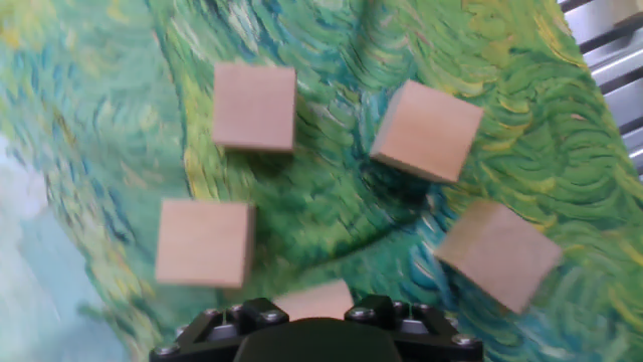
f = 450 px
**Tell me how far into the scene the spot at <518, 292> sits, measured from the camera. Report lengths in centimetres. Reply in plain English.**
In camera coordinates, the spot at <518, 292> has a depth of 32.7 centimetres.

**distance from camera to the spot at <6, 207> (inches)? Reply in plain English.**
Relative to the camera, the spot at <6, 207> sits at a depth of 14.6 inches.

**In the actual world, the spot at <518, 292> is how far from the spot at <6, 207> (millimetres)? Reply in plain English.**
The vector from the spot at <518, 292> to the spot at <6, 207> has a length of 405 millimetres.

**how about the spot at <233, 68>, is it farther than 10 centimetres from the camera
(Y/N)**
Y

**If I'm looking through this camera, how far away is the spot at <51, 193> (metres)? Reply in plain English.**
The spot at <51, 193> lies at roughly 0.372 metres from the camera.

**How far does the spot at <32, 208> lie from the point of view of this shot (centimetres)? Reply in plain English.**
The spot at <32, 208> appears at a camera distance of 37.2 centimetres.

